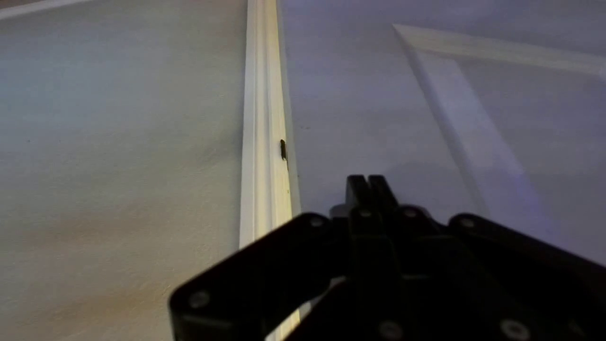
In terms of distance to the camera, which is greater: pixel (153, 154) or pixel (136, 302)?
Pixel (153, 154).
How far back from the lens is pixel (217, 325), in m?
0.083 m.
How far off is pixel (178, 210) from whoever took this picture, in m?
0.525 m.
